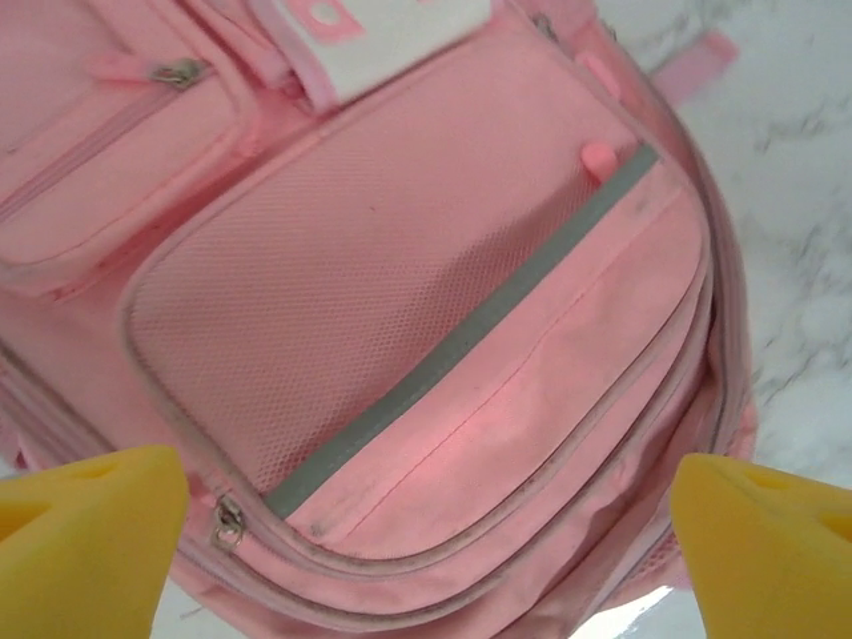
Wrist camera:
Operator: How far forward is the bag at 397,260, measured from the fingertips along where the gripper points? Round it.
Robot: Approximately 11 cm
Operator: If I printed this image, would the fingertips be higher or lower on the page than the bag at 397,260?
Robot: Lower
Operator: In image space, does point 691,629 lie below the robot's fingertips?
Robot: Yes
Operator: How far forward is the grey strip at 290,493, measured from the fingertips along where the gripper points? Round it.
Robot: Approximately 4 cm
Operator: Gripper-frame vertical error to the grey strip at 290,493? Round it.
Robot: Down by 5 cm
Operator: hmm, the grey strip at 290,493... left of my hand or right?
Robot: Left
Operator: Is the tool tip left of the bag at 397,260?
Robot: No
